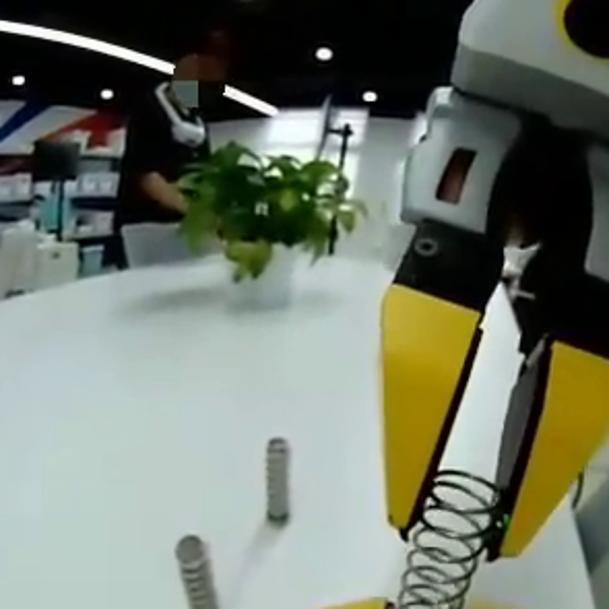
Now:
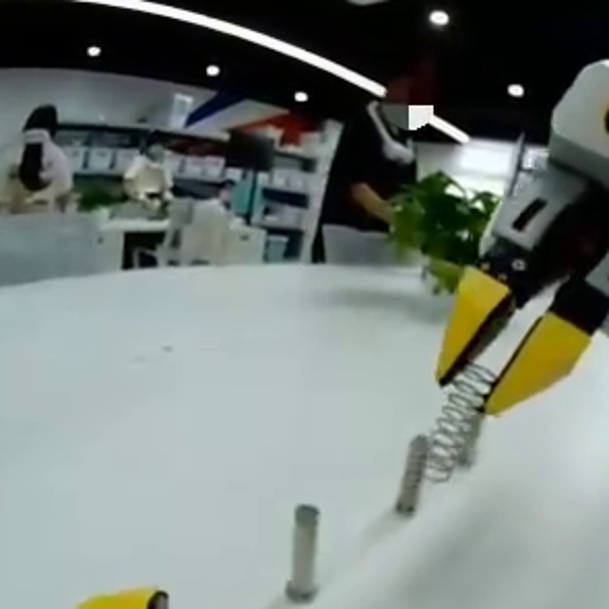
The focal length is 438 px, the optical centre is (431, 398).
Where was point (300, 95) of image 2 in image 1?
[106, 93]
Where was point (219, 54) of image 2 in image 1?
[24, 61]
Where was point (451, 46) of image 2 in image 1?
[255, 15]
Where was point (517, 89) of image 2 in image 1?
[325, 52]
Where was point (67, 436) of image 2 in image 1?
out of view
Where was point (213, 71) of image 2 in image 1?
[19, 80]
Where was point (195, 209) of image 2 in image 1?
[2, 235]
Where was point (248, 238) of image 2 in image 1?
[59, 255]
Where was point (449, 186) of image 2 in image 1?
[241, 157]
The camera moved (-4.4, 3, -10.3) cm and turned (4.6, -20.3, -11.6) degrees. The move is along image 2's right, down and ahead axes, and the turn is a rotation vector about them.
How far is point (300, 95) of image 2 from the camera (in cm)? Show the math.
In image 1: (106, 93)
Lens distortion: too large to triangulate
Depth by eye ≈ 433.2 cm
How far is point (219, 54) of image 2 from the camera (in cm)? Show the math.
In image 1: (24, 61)
Lens distortion: too large to triangulate
Depth by eye ≈ 336.0 cm
